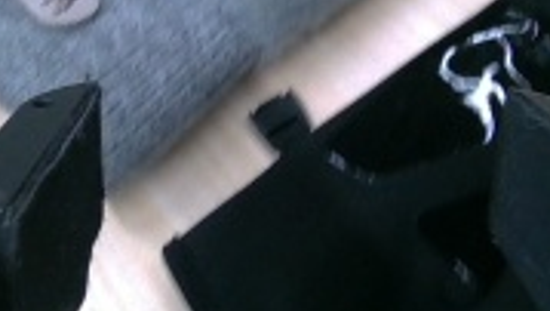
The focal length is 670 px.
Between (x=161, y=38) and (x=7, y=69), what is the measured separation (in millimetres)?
38

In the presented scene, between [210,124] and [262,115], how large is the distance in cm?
1.5

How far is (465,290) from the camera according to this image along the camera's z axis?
5.90 inches

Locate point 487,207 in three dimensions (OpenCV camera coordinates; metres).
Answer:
(0.047, 0.011, 0.156)

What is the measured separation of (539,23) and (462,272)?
0.069m

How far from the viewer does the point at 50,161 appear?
78 millimetres

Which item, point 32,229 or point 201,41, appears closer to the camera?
point 32,229

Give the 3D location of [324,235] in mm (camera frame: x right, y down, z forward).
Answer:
(11, 18, 155)

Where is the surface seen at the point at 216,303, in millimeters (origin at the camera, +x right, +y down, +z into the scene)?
(-13, 32, 153)

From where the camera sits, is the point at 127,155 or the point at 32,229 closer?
the point at 32,229

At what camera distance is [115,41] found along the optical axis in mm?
159

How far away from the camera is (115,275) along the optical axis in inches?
6.93

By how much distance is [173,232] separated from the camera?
0.177 metres

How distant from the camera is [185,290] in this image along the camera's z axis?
0.515 ft

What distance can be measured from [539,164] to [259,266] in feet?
0.255

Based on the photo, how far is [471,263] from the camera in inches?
5.98

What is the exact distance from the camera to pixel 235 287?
0.502ft

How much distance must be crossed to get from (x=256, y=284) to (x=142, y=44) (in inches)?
2.46

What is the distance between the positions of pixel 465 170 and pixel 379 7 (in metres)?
0.057

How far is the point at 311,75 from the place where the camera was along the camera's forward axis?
18.7 cm

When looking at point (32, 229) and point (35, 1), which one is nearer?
point (32, 229)
